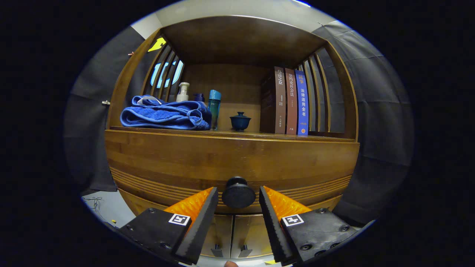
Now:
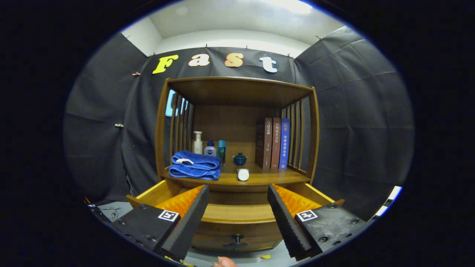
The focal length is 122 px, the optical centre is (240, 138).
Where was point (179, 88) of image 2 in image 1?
[170, 35]
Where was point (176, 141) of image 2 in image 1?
[153, 91]
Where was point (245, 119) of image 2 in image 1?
[247, 78]
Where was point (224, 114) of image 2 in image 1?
[221, 72]
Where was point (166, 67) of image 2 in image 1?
[163, 45]
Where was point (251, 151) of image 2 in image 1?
[254, 117]
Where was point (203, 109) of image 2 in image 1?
[196, 69]
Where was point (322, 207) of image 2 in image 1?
on the gripper
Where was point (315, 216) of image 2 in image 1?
on the gripper
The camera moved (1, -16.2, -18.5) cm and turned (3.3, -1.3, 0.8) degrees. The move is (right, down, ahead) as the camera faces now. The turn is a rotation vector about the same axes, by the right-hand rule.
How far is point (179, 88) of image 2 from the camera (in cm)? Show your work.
Same point in image 1: (170, 35)
Lens distortion: too large to triangulate
Depth ≈ 40.7 cm
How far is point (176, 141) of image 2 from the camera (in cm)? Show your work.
Same point in image 1: (153, 91)
Lens distortion: too large to triangulate
Depth ≈ 48.1 cm
